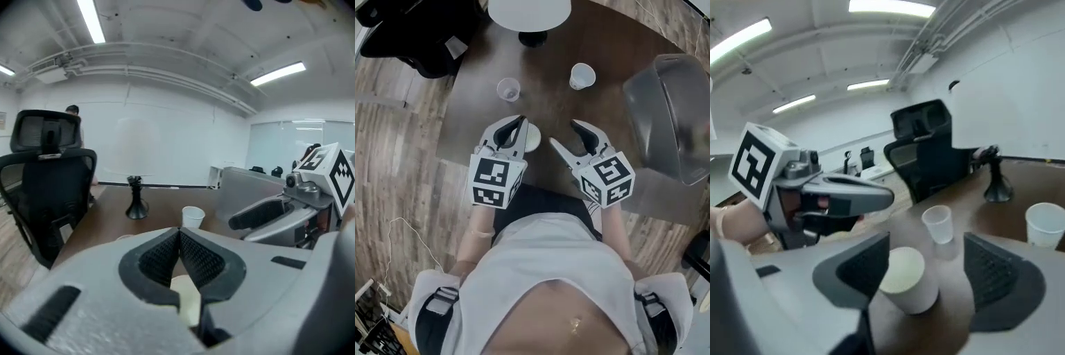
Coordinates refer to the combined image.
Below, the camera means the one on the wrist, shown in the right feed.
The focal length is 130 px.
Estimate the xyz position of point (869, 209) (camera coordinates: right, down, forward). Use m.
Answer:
(-0.021, 0.037, 0.157)

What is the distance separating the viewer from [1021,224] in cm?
20.1

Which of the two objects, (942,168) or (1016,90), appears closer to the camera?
(942,168)

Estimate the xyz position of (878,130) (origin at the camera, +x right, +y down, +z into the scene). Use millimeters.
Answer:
(-407, -1726, 4869)

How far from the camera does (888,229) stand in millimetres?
443

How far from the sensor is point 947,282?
19.7 cm

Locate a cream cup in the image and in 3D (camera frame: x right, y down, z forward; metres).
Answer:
(903, 276), at (0.015, 0.142, 0.169)

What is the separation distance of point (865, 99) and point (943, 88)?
2856mm

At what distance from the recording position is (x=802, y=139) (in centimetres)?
431.9

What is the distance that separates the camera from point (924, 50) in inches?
90.10

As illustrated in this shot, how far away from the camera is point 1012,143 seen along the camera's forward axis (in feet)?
5.782

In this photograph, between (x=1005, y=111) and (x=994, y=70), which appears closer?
(x=1005, y=111)

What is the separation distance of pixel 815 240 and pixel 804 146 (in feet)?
16.900

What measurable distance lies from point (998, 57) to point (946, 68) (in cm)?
149.6

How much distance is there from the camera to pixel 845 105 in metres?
4.452

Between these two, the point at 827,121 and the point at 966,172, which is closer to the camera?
the point at 966,172

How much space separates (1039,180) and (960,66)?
3.355 meters

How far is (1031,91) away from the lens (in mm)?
1036
